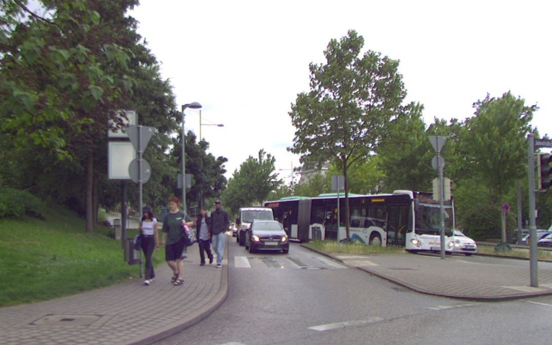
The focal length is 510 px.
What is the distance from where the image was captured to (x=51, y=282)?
9108mm

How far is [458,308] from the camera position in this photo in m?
8.96

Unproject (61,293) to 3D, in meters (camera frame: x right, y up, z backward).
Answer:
(-3.86, -2.09, -8.57)

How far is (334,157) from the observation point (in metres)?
26.4

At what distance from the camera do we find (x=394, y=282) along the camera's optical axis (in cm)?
1219

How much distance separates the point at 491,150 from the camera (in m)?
28.2

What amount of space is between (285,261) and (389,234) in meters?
9.46

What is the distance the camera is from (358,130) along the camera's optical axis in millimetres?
25137

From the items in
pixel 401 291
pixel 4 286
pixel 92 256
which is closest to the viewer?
pixel 4 286

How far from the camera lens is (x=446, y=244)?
2432 centimetres

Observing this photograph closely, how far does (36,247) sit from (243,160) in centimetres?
5783

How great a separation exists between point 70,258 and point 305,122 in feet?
43.4

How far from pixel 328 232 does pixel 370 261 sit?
13.6 metres

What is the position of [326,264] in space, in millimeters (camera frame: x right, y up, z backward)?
(1591, -2856, -16393)

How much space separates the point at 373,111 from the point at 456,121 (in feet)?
77.1

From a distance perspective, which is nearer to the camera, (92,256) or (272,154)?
(92,256)

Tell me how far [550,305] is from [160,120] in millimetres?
16877

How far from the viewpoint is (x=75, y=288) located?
356 inches

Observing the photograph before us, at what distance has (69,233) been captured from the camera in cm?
2140

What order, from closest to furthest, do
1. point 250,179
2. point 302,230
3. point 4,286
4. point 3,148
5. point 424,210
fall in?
point 4,286, point 424,210, point 3,148, point 302,230, point 250,179

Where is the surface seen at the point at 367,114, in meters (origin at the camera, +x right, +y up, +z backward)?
(3.77, 2.33, -22.35)

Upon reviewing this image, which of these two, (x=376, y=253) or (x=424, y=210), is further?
(x=424, y=210)

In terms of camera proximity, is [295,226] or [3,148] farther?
[295,226]
